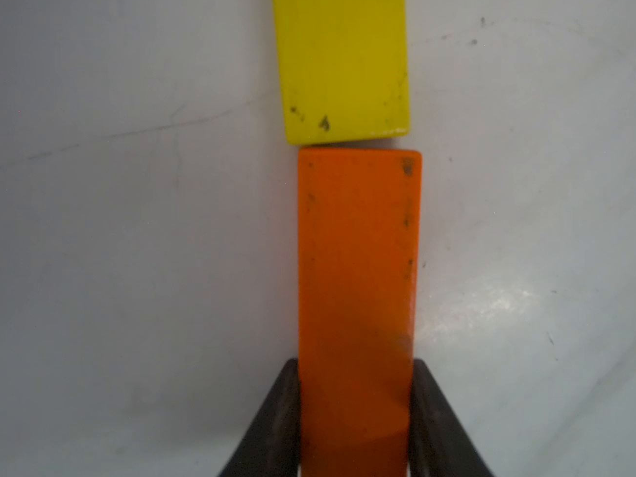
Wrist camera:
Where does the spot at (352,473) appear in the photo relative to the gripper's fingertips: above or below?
below

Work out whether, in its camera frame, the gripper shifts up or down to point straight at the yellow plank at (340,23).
up

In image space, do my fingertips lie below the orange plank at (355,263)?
yes

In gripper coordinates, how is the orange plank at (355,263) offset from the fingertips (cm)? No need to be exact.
left 0, up 4, back 0

